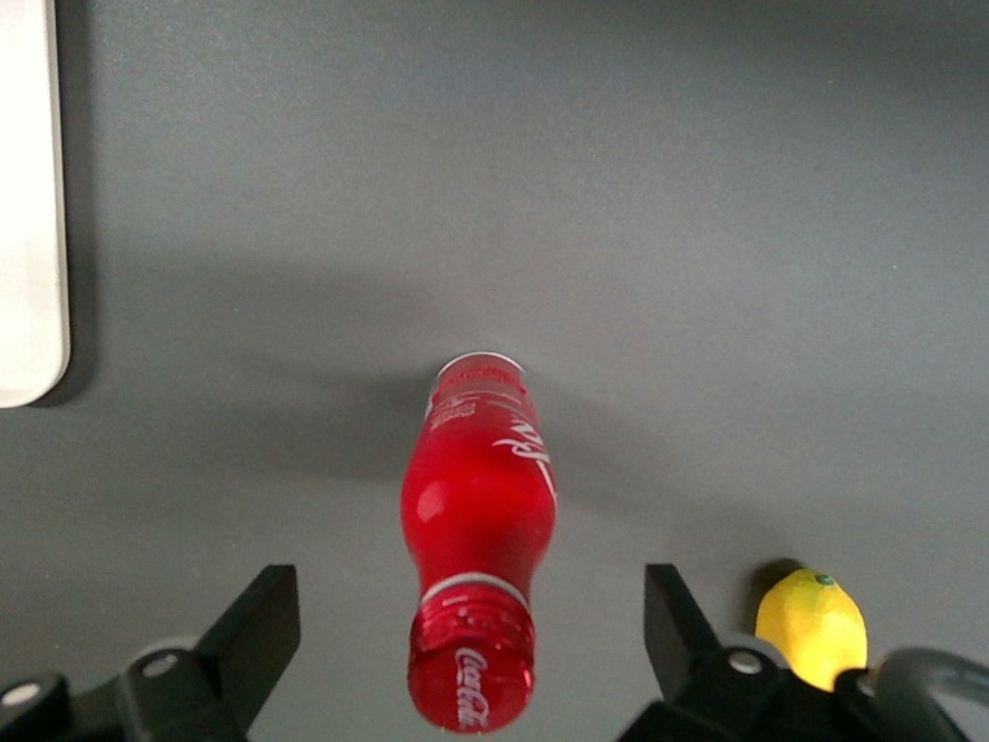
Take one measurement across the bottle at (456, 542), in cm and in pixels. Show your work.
True size ≈ 3.9 cm
Edge pixels: (407, 542), (549, 542)
Size in the image = 549 − 407 = 142 px
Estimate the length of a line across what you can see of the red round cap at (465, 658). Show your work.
True size ≈ 2.5 cm
Edge pixels: (410, 658), (532, 658)
Size in the image = 532 − 410 = 122 px
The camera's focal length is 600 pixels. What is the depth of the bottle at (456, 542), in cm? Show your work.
Distance from the camera = focal length × true size / size in the image = 600 × 3.9 / 142 = 16.5 cm
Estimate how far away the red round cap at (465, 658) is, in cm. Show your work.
Distance from the camera = focal length × true size / size in the image = 600 × 2.5 / 122 = 12.3 cm
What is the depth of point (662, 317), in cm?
28.7
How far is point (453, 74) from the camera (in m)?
0.255
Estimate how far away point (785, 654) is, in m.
0.300
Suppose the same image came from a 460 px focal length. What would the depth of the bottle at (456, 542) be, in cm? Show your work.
Distance from the camera = focal length × true size / size in the image = 460 × 3.9 / 142 = 12.6 cm
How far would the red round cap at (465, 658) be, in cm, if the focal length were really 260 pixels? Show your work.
Distance from the camera = focal length × true size / size in the image = 260 × 2.5 / 122 = 5.3 cm
